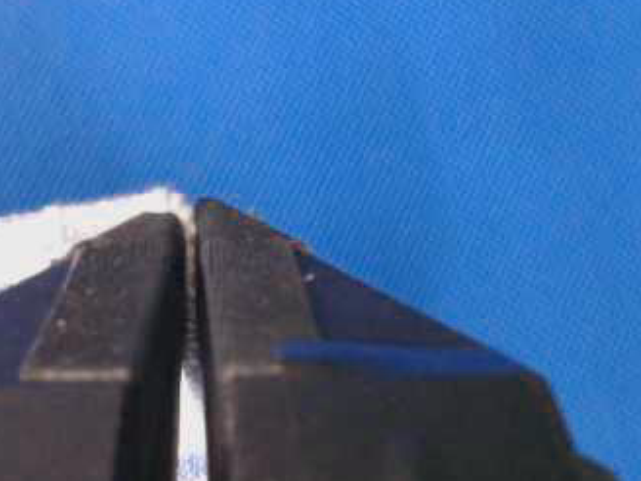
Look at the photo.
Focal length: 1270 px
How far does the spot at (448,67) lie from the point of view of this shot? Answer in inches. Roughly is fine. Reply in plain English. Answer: The range from the camera to the spot at (448,67) is 10 inches.
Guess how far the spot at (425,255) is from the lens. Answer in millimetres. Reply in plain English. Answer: The spot at (425,255) lies at roughly 246 millimetres from the camera.
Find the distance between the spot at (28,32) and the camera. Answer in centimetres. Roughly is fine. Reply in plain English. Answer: From where the picture was taken, the spot at (28,32) is about 23 centimetres away.
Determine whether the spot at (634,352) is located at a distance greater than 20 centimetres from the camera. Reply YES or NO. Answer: YES
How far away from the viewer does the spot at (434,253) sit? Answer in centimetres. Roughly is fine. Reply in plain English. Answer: The distance between the lens and the spot at (434,253) is 25 centimetres.
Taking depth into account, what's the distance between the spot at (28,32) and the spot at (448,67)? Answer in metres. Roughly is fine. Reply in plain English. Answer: The spot at (448,67) lies at a distance from the spot at (28,32) of about 0.08 metres.
